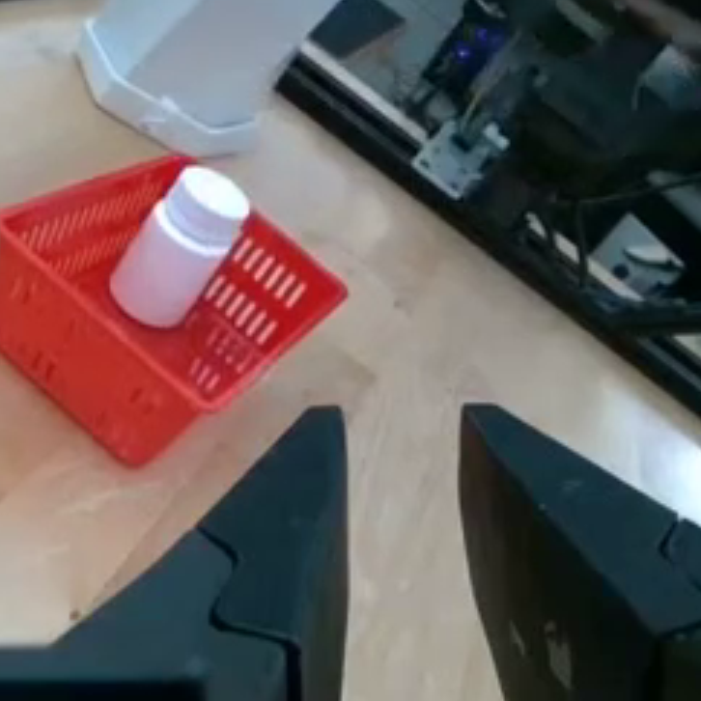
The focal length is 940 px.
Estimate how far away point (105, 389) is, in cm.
36.2
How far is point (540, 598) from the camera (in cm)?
7.8
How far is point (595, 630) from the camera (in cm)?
6.7
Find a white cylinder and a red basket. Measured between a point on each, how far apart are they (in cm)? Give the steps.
White cylinder: at (181, 244), depth ≈ 41.7 cm
Red basket: at (131, 375), depth ≈ 35.2 cm
Difference in the image plane ≈ 5.1 cm
Depth difference = 41.7 − 35.2 = 6.5 cm
Distance = √(difference in the image plane² + depth difference²) = √(5.1² + 6.5²) = 8.3 cm
